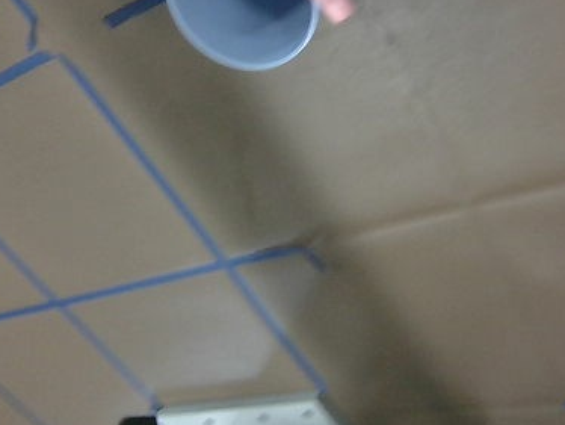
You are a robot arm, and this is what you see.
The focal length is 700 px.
Between point column 198, row 182 and point column 549, row 43, how far is it?
Options: 48 cm | 30 cm
30 cm
distance camera point column 549, row 43
Options: 61 cm | 41 cm | 133 cm | 90 cm
41 cm
Depth of point column 434, row 35 from the viewer?
Options: 43 cm | 64 cm
43 cm
Q: distance between point column 179, row 339 and point column 381, row 309?
Options: 25 cm | 49 cm
25 cm
Checking: how far is point column 198, row 182 from my camera right now?
Options: 27 cm | 12 cm | 59 cm | 130 cm
59 cm
distance from camera to point column 73, row 106?
Options: 58 cm | 98 cm
58 cm
Give me the range from the camera to point column 381, row 309.
Options: 184 cm | 108 cm | 63 cm | 315 cm
63 cm
